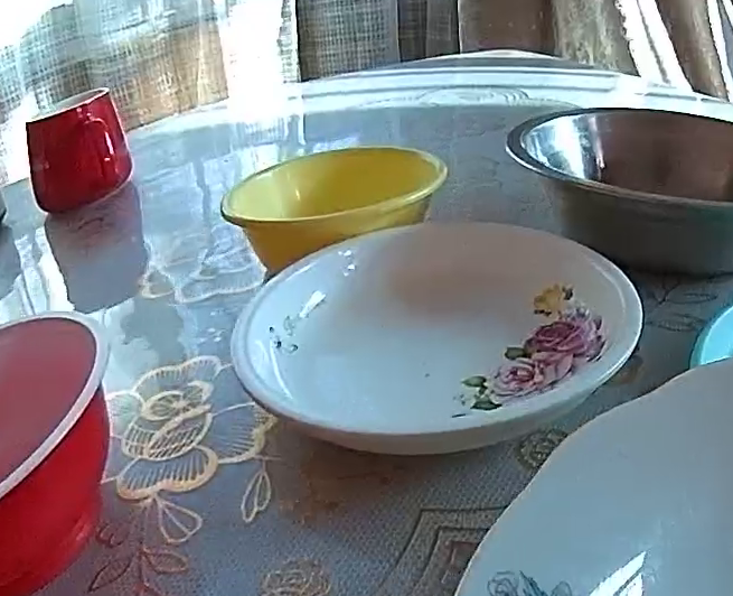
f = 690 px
**Question:** Estimate how far the surface at (x=548, y=357) lies from the surface at (x=514, y=326) in the physical scene.
**Answer:** 2.9 cm

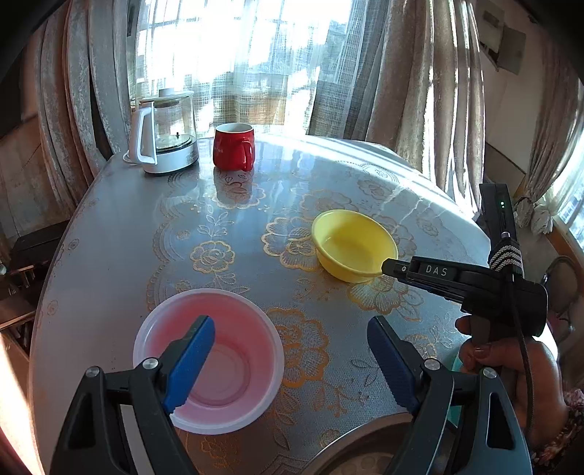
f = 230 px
**Question:** Estimate how far the surface at (x=244, y=434) lies from the surface at (x=160, y=178) in the physical scene.
**Answer:** 45.0 cm

